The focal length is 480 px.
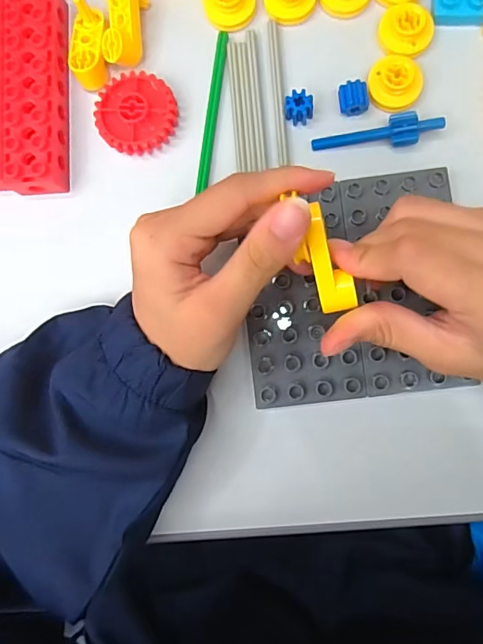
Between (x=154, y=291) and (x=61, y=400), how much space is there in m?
0.078

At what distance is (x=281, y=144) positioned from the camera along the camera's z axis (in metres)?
0.292

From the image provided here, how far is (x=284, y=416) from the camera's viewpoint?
286mm

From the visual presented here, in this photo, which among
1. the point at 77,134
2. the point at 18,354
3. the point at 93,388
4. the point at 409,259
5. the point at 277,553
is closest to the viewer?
the point at 409,259

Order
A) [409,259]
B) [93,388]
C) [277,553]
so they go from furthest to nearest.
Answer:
[277,553], [93,388], [409,259]

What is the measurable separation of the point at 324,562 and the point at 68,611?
0.238 m

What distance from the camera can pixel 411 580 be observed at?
0.385m

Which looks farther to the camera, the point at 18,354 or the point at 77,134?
the point at 77,134

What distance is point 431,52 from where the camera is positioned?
28.0 cm

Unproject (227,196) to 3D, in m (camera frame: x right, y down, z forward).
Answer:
(-0.006, -0.054, 0.206)

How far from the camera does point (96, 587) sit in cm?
24.7

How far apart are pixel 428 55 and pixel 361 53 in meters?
0.041

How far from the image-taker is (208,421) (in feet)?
0.942

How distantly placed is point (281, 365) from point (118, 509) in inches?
4.40

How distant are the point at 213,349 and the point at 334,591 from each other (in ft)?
0.913

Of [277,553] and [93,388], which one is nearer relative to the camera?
[93,388]

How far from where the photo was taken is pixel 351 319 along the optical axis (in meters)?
0.209

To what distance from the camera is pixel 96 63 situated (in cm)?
29.3

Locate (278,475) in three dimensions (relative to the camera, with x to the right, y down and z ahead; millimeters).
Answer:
(22, 89, 281)

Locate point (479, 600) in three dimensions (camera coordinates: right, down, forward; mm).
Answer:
(177, 206, 355)

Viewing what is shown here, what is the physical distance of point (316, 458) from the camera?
0.282 metres

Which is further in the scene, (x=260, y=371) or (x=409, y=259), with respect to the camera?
(x=260, y=371)

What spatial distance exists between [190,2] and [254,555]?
43.3cm
